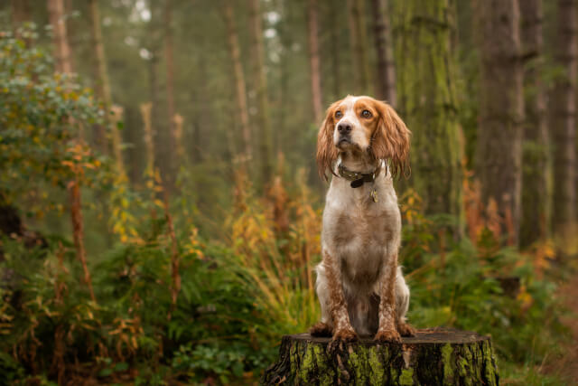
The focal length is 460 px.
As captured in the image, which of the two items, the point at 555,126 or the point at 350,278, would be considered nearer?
the point at 350,278

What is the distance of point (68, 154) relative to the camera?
4.84m

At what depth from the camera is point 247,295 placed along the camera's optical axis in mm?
4426

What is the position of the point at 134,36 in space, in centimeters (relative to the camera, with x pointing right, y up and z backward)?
(-838, 846, -2497)

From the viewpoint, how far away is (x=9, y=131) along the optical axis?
4594 mm

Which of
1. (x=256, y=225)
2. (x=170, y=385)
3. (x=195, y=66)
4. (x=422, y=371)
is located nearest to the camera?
(x=422, y=371)

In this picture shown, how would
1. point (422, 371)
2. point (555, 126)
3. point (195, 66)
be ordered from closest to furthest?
point (422, 371) → point (555, 126) → point (195, 66)

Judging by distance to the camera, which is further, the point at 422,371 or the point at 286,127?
the point at 286,127

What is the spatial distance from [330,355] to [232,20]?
17.2 m

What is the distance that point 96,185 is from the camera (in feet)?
17.1

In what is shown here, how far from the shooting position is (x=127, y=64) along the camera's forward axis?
26078 mm

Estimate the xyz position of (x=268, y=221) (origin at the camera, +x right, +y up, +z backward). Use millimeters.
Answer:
(-231, -318, -5242)

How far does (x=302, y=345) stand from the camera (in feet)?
8.77

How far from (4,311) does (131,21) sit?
81.9 feet

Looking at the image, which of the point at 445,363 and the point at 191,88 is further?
the point at 191,88

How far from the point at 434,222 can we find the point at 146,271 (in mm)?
3156

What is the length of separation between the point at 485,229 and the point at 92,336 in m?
4.55

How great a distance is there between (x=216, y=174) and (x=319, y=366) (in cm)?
1247

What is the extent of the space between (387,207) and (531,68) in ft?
28.3

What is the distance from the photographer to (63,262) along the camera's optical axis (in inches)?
171

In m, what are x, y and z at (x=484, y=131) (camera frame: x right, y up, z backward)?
(3.31, 1.04, -7.82)

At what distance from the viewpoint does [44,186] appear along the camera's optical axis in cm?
616

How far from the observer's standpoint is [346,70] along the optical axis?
26125mm
